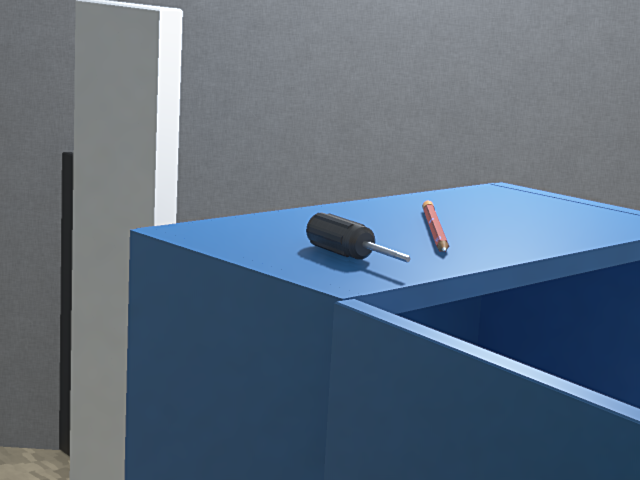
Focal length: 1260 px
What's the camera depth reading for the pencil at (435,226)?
About 34 inches from the camera.
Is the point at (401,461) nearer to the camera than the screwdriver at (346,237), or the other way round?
The point at (401,461) is in front.
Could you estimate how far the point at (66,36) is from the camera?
It's 140 inches away.
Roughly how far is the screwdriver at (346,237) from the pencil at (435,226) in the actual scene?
Close to 4 inches.
